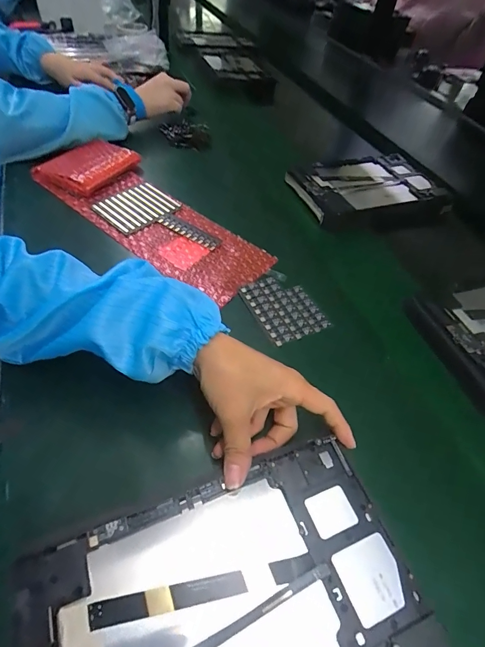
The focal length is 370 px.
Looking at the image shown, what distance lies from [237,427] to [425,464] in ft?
0.706

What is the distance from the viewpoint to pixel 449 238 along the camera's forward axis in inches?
23.84

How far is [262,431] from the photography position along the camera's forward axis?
32.2 centimetres

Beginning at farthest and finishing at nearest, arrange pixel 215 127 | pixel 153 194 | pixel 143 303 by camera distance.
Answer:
pixel 215 127
pixel 153 194
pixel 143 303

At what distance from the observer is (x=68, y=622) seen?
21.6cm

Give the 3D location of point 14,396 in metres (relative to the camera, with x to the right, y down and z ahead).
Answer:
(-0.205, 0.066, 0.329)

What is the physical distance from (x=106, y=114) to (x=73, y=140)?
73mm

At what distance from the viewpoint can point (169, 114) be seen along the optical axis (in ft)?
2.346

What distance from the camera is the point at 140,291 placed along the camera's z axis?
0.284 m

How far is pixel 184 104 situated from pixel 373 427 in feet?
2.119

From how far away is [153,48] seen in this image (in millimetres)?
879

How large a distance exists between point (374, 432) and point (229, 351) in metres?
0.204

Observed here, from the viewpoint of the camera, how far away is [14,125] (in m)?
0.552

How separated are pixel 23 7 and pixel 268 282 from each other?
127.5 centimetres

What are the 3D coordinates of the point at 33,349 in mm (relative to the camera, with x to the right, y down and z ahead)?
(-191, 24, 334)

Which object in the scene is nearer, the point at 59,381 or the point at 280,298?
the point at 59,381

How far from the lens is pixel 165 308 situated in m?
0.277

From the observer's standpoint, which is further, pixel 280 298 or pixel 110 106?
pixel 110 106

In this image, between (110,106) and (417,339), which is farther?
(110,106)

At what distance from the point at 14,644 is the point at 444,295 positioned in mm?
503

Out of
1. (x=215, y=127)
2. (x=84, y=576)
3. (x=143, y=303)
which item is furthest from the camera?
(x=215, y=127)

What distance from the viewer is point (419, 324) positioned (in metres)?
0.416

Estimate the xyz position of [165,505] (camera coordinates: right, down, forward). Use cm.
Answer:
(-5.5, 12.9, 26.0)
